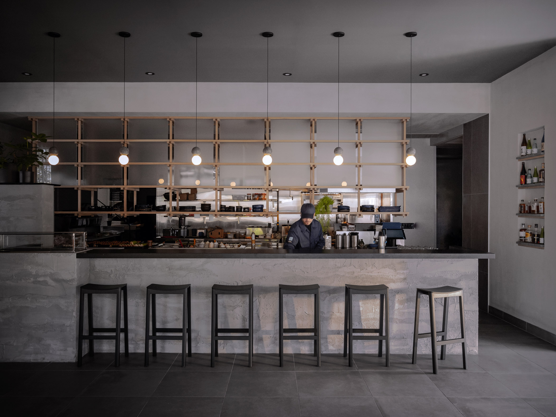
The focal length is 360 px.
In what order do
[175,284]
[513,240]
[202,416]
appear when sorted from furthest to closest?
[513,240], [175,284], [202,416]

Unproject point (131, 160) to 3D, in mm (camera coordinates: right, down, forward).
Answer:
(-2653, -863, 6395)

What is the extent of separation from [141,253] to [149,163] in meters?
2.82

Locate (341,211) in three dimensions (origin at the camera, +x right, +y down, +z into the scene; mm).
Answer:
(1185, 46, 6713)

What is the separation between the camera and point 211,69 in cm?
545

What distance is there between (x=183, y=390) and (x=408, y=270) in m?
2.70

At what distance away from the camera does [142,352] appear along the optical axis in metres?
4.05

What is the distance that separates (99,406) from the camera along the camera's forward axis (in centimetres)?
290

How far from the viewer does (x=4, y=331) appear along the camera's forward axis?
12.4ft

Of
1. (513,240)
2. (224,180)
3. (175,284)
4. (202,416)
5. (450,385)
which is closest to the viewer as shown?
(202,416)

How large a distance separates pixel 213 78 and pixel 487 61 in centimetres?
405

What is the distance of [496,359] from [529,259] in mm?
1756

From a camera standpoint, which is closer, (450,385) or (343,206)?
(450,385)

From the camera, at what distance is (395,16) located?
3.87 meters

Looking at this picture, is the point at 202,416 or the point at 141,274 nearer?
the point at 202,416

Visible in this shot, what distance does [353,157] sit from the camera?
6574mm

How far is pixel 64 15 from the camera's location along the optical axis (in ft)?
12.5

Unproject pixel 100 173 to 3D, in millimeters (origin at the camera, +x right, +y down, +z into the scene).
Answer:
(-3225, -642, 6413)

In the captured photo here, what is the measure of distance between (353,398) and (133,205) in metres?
5.14

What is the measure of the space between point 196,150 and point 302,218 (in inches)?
70.4

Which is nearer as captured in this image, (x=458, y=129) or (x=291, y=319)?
(x=291, y=319)

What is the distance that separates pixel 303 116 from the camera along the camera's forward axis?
629cm

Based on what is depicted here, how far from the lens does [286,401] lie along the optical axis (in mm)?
3021
